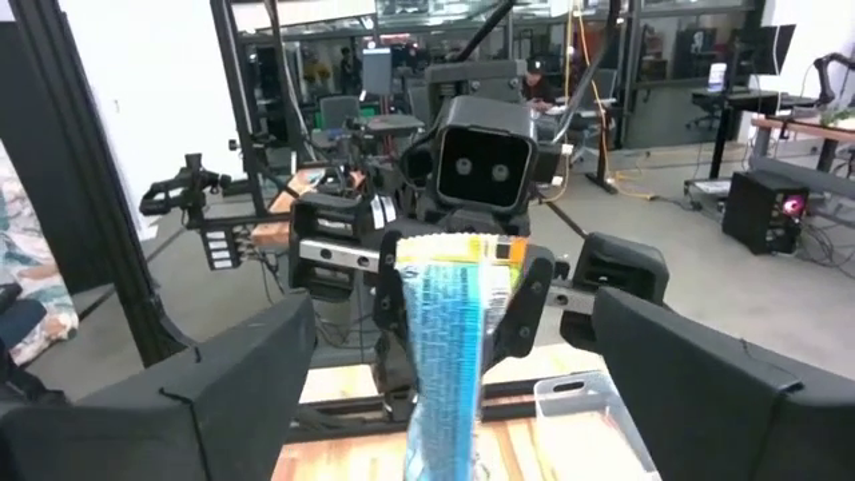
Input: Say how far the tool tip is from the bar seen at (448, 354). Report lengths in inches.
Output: 1.0
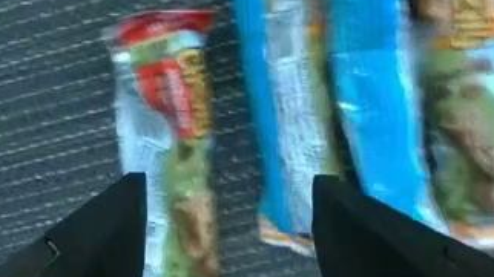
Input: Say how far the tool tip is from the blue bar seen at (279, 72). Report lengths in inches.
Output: 3.0
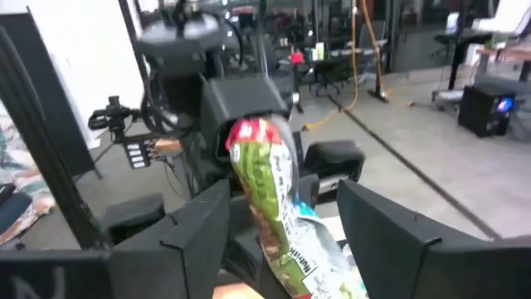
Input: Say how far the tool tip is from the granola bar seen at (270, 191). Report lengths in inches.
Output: 0.5
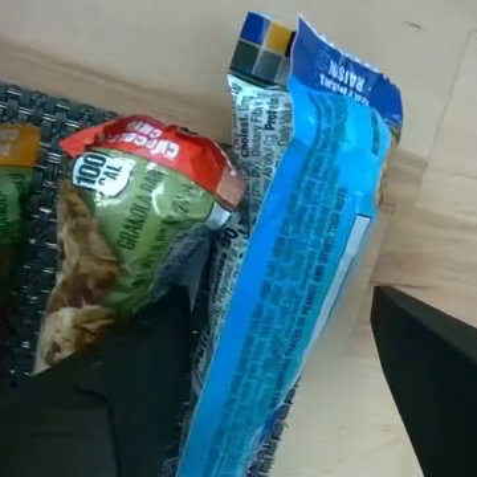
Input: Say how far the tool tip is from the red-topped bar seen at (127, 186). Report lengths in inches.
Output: 2.1
